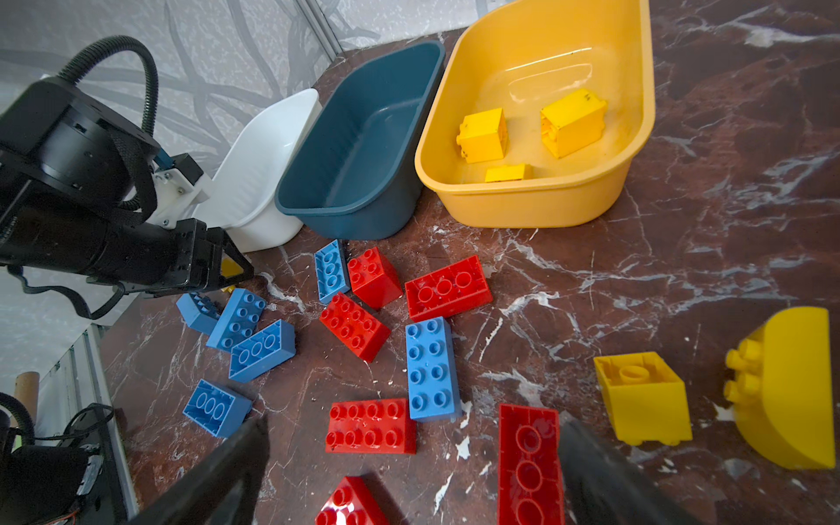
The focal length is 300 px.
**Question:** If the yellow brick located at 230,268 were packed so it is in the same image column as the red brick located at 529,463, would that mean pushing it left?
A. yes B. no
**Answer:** B

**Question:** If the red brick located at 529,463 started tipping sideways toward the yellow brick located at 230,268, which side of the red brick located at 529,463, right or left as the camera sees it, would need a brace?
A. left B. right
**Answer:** A

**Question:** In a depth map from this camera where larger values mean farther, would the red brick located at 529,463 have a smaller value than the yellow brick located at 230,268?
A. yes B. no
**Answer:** A

